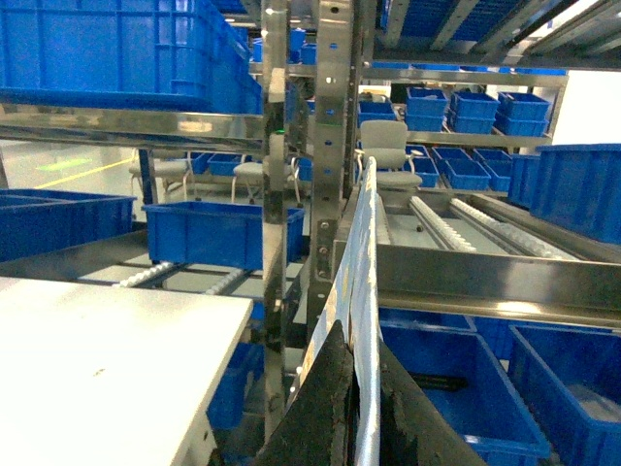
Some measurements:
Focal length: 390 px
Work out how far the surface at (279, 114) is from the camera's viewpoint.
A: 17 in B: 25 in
B

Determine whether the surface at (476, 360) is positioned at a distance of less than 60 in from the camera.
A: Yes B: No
A

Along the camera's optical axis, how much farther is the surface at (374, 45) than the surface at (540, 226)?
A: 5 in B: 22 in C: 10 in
C

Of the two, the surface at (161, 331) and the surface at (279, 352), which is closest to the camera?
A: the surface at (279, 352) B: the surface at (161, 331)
B

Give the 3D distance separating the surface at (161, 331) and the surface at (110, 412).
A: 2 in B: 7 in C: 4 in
B

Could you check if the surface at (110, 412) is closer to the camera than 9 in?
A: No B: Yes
A

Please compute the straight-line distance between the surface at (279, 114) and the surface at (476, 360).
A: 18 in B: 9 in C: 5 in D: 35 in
D

